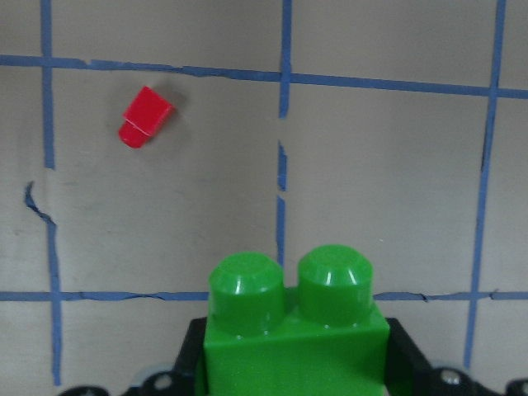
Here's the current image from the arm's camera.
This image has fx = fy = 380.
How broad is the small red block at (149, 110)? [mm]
Approx. 34 mm

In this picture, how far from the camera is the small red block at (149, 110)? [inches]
Approx. 14.3 in

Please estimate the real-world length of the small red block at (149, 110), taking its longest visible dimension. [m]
Approx. 0.058 m

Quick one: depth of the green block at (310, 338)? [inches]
Approx. 5.1 in

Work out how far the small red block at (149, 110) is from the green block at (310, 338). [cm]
Approx. 29.5 cm

